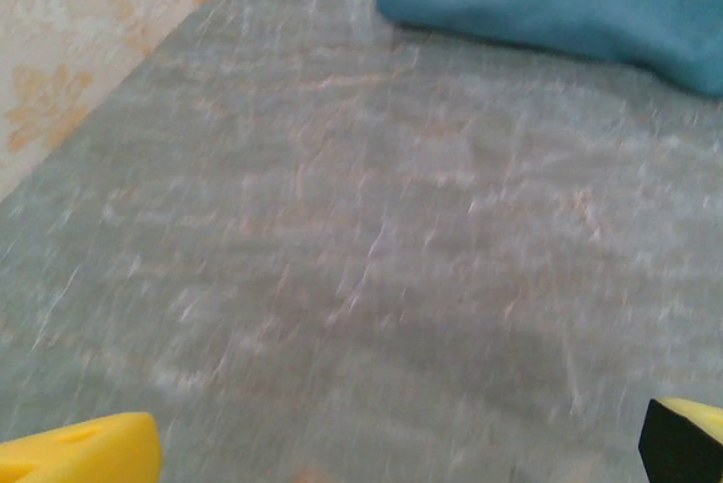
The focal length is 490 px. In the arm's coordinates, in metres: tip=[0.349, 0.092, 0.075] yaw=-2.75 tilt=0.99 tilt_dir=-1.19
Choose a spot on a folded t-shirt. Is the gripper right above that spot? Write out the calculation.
Folded t-shirt: pixel (600, 1)
Spot straight below the gripper: (398, 468)
Error right in the image ≈ 0.086 m
Error up in the image ≈ 0.175 m
Image right, in the arm's axes = (cos(yaw), sin(yaw)) = (cos(-2.75), sin(-2.75)) = (-0.924, -0.382)
Image up, in the arm's axes = (-sin(yaw), cos(yaw)) = (0.382, -0.924)
Move = error right × image right + error up × image up = 0.086 × (-0.924, -0.382) + 0.175 × (0.382, -0.924) = (-0.013, -0.195) m
Goal = tip + move = (0.349, 0.092) + (-0.013, -0.195) = (0.336, -0.103) m
Distance to move = √((-0.013)² + (-0.195)²) = 0.195 m
Lined up (within 0.02 m)? 0.195 ≥ 0.02, so no
